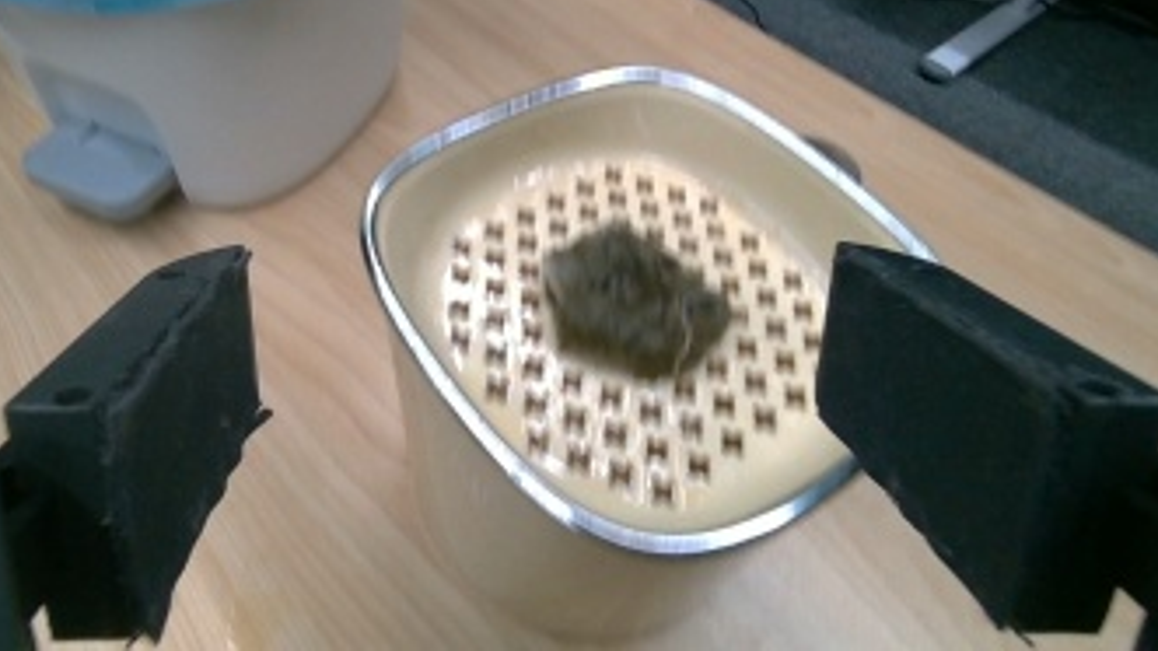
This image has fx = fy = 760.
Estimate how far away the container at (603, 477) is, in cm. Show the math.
Physical size ≈ 13.8 cm
Edges: (423, 142), (797, 516)
Size in pixels = √((797 - 423)² + (516 - 142)²) = 529 px
Depth = focal length × physical size / size in pixels = 760 × 13.8 / 529 = 19.8 cm
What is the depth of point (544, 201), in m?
0.249
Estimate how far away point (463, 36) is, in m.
0.483
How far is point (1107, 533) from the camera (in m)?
0.063
